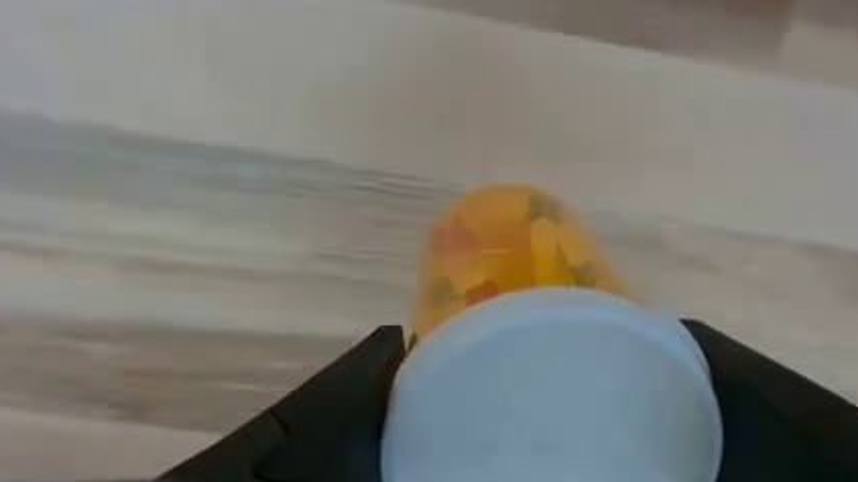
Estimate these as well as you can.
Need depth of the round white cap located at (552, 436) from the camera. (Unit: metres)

0.080

